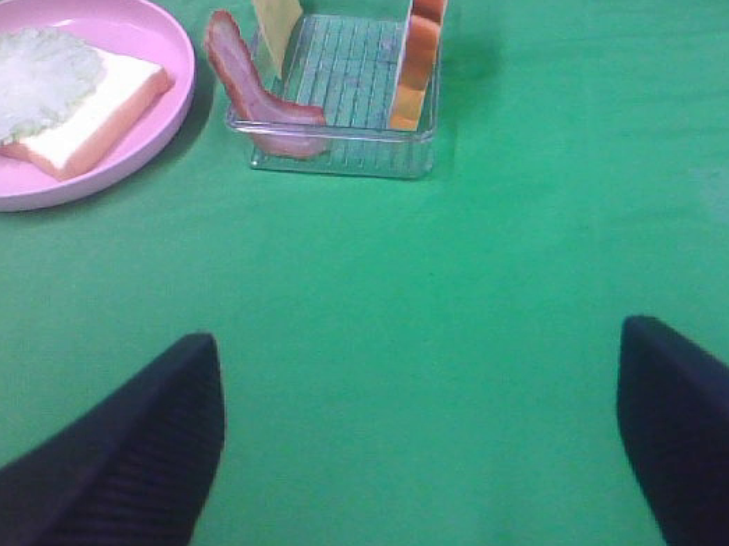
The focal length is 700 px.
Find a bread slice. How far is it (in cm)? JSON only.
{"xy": [67, 148], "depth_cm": 44.5}
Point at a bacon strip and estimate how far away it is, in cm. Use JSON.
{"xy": [257, 105], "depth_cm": 45.5}
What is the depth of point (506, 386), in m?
0.37
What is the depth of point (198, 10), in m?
0.58
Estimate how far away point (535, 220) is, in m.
0.44
